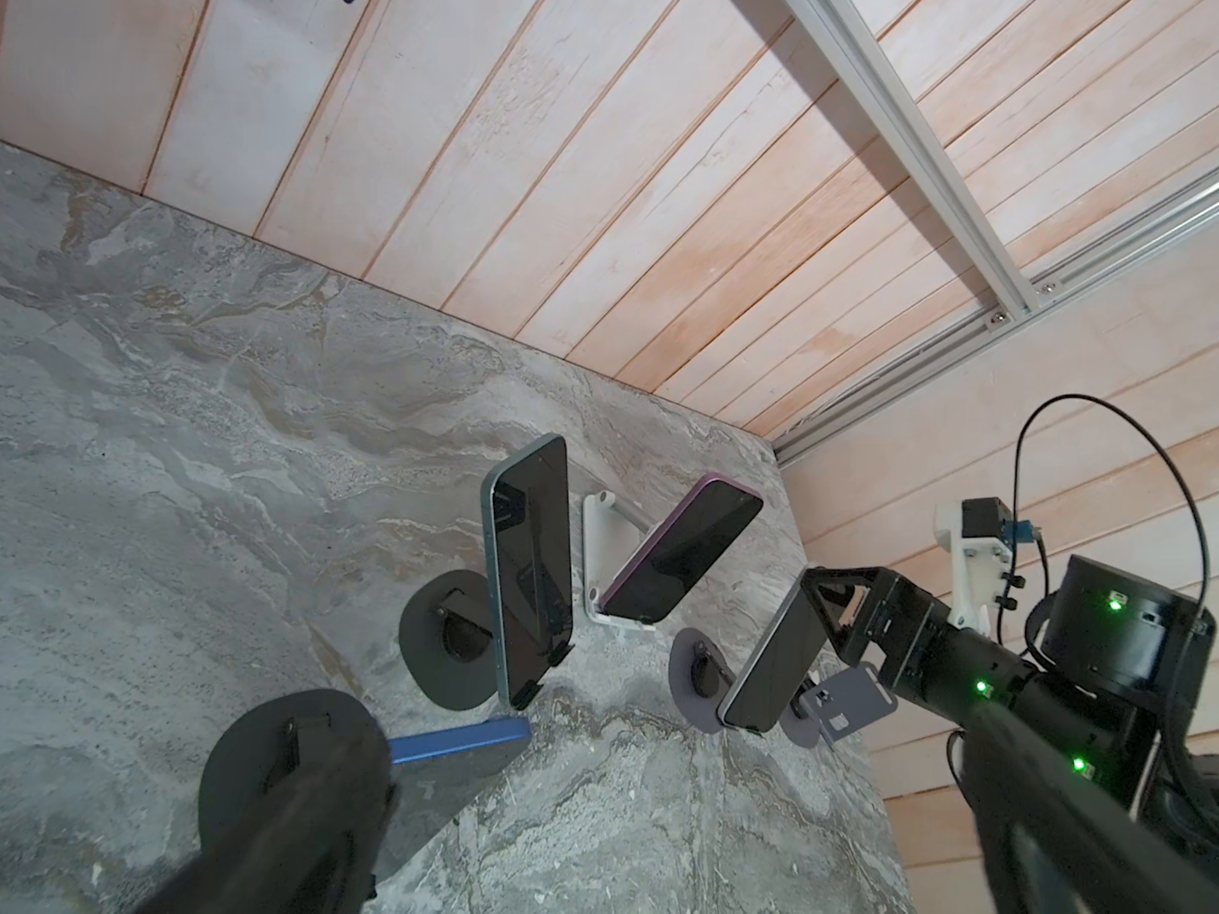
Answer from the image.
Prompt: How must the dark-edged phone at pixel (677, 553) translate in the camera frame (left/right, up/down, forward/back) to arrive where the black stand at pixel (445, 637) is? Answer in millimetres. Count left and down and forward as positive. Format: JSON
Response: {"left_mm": 154, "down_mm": 32, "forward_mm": -82}

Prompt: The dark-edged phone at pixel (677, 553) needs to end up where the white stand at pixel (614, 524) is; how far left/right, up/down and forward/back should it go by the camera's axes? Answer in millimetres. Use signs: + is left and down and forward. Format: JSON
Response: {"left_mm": 58, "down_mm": -8, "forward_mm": 73}

